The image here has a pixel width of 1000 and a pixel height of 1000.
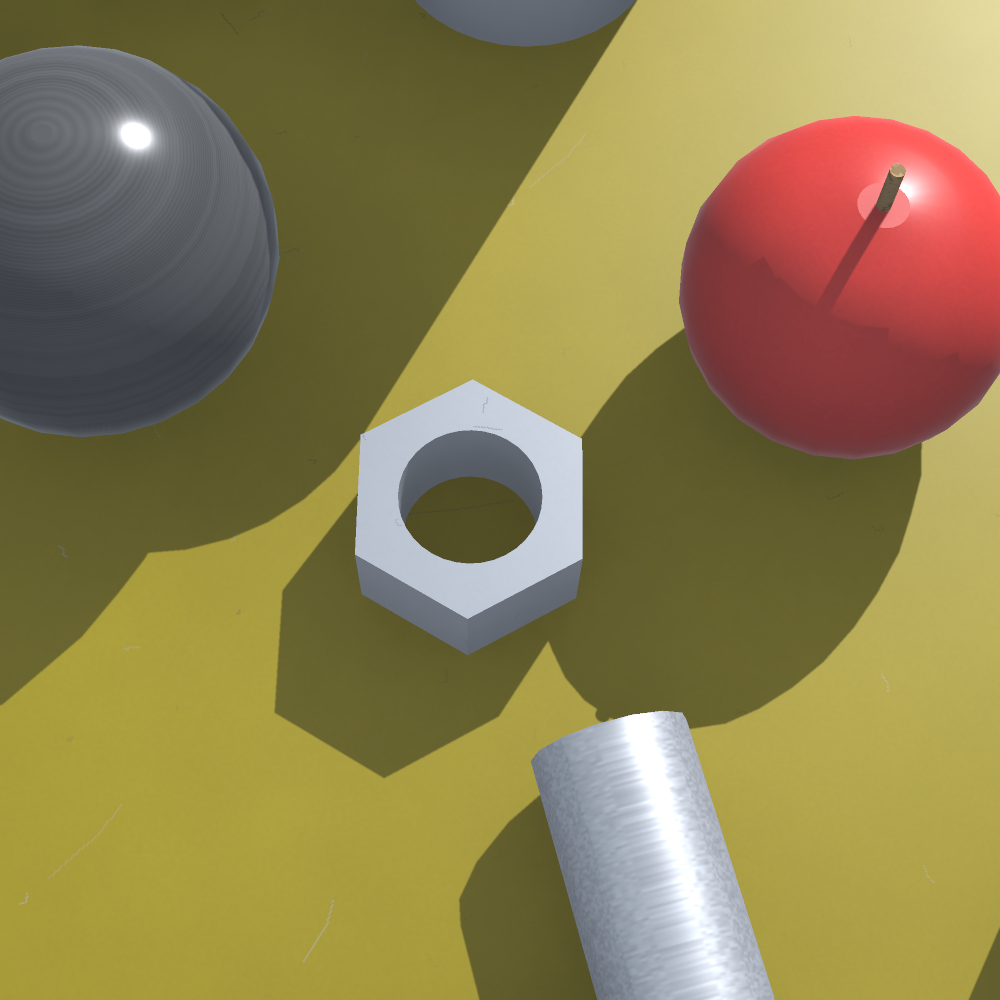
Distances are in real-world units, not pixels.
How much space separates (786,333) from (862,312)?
0.013 metres

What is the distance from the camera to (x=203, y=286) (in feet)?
0.929

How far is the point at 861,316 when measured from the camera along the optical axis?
28.2 cm

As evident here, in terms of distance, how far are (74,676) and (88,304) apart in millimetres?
71

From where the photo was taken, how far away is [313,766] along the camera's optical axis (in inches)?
11.94

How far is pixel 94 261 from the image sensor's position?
273 millimetres

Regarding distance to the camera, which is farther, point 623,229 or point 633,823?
point 623,229

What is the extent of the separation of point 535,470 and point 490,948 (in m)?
0.081

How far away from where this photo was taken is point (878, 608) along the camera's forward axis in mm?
316

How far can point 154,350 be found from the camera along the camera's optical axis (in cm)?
28.3

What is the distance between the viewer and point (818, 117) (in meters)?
0.356

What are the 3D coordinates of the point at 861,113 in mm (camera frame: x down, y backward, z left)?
(-78, -357, -73)

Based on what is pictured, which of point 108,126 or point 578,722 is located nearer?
point 108,126

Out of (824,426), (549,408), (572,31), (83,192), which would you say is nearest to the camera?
(83,192)

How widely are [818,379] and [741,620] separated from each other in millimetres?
50

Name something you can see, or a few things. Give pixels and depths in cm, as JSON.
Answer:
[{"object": "nut", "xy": [458, 449], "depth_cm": 31.3}]

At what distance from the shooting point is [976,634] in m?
0.314

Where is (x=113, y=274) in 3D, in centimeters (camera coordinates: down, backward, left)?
(-3.5, -27.4, 6.0)
